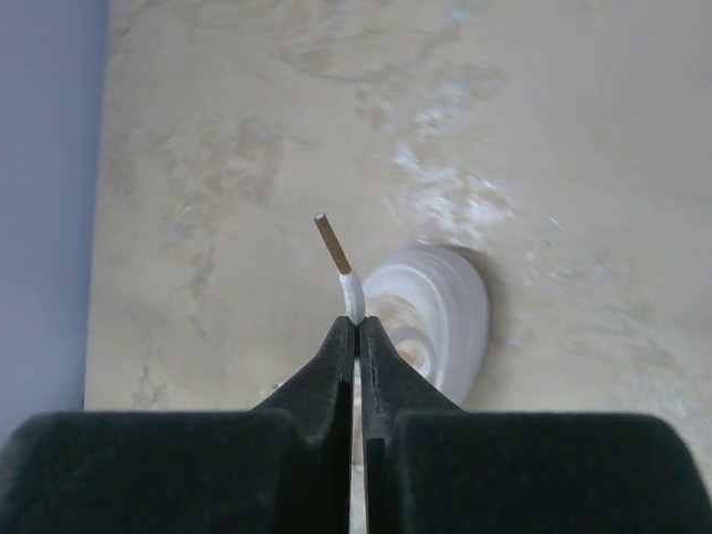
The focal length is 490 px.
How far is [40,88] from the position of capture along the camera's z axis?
2.205 feet

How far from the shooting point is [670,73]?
25.3cm

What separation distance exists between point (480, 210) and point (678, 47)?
137 millimetres

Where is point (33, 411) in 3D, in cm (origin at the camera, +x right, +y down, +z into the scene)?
(-50.6, 22.6, 75.4)

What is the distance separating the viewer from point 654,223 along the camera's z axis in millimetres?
259

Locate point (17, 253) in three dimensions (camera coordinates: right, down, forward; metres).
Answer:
(-0.485, -0.020, 0.692)

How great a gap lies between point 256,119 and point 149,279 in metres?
0.266

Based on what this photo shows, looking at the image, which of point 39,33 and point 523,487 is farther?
point 39,33

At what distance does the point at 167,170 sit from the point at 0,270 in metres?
0.320

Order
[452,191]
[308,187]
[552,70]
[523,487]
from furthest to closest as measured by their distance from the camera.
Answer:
[308,187] → [452,191] → [552,70] → [523,487]

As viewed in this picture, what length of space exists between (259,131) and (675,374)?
0.388 meters

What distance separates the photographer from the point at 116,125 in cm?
66.2

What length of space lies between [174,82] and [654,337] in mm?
545

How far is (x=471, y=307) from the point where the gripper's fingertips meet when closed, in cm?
16.8

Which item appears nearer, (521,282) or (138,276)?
(521,282)

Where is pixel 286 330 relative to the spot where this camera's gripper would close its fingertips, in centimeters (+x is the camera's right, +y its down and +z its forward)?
(-6.5, 4.1, 29.8)

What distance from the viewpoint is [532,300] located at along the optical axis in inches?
11.90

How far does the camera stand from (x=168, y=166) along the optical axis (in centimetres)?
57.6

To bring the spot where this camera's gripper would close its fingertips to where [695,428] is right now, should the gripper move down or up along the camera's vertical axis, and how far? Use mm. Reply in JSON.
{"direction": "down", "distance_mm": 67}

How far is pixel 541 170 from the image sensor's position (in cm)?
29.7

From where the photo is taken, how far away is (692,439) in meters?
0.248

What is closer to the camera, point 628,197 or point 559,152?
point 628,197

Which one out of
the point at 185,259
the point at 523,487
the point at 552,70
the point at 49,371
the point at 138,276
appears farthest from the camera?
the point at 49,371

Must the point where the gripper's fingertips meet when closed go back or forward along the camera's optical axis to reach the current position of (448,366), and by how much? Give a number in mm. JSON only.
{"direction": "forward", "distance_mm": 146}

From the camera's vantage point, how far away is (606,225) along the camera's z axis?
27.4 cm

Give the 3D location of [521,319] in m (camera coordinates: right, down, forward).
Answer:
(0.106, 0.034, 0.307)
